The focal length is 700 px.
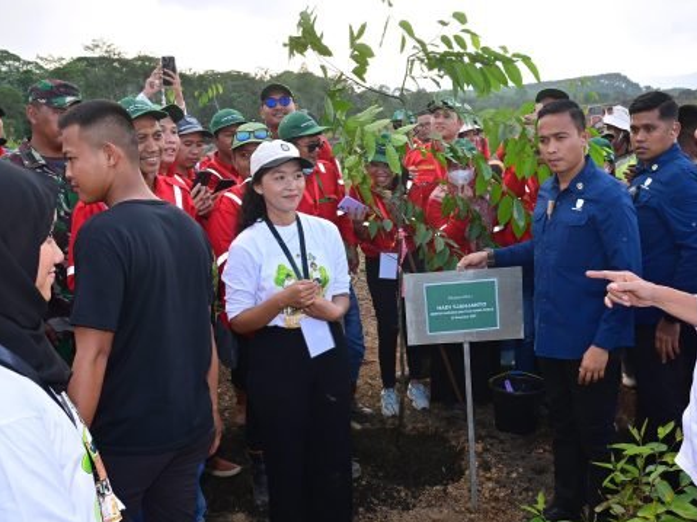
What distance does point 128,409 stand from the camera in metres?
2.46

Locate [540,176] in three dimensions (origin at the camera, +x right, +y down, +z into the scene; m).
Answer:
(1.20, -0.52, 4.32)

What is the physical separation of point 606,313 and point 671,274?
89cm

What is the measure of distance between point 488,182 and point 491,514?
201cm

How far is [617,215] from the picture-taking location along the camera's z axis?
341 centimetres

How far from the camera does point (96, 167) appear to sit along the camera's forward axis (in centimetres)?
255

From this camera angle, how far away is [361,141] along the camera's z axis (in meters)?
3.96

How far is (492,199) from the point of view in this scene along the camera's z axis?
4.27 m

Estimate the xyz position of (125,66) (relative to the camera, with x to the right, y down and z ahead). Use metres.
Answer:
(-10.73, -9.41, 35.27)

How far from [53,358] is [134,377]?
94 cm

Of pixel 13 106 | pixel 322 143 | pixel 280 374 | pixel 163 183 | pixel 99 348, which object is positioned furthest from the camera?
pixel 13 106

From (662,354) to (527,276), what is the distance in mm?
1505

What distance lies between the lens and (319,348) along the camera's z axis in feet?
11.2

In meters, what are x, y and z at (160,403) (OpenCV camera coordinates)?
(-0.66, 0.50, 2.49)

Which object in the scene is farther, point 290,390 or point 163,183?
point 163,183

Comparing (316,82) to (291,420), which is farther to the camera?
(316,82)

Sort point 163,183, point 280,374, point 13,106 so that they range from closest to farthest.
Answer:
point 280,374 → point 163,183 → point 13,106

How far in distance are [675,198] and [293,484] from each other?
8.70 ft

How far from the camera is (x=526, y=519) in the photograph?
12.8 feet

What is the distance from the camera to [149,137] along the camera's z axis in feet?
12.5

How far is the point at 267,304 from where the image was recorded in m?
3.27

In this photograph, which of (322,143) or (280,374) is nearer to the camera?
(280,374)

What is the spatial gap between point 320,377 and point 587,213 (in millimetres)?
1575
